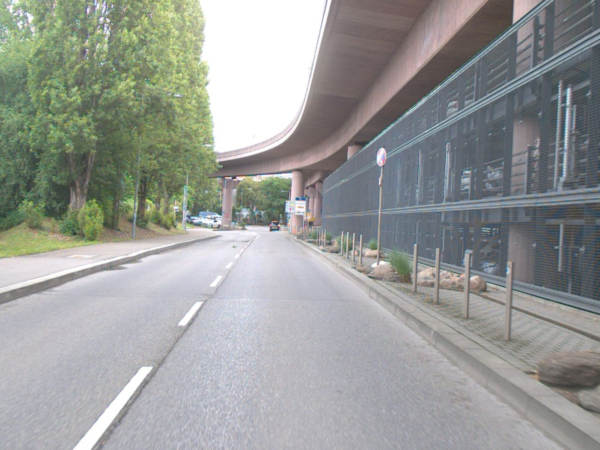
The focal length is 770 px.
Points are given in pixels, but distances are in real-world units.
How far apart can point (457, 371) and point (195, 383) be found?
8.98ft

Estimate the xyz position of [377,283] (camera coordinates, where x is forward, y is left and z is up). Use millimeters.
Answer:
(16347, -1630, -1167)

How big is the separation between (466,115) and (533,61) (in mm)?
5807

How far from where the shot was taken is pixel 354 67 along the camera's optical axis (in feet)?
157

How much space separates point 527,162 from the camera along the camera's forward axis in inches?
671

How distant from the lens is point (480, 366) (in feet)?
25.5

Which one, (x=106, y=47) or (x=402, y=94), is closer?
(x=106, y=47)

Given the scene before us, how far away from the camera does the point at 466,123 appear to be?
2252 cm

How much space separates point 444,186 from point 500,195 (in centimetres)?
630

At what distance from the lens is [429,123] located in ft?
92.6

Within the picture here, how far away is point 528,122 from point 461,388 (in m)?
13.8

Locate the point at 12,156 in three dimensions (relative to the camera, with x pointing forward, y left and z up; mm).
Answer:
(41564, 15598, 3539)

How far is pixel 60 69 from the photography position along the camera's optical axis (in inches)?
1433

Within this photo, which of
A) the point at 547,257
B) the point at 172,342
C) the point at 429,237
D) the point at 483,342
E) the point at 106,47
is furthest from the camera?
the point at 106,47

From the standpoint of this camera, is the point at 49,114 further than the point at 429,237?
Yes

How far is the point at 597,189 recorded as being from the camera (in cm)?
1331

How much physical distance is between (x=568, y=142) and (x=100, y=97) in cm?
2850

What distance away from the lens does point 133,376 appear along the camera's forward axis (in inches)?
290

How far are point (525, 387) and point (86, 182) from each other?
35.4m

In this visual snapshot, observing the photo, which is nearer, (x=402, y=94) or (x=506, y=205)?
(x=506, y=205)

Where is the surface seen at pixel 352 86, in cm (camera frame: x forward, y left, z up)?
(5490, -375, 938)

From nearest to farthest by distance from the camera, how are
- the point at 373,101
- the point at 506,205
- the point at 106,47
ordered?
1. the point at 506,205
2. the point at 106,47
3. the point at 373,101

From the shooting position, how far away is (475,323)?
34.3 feet
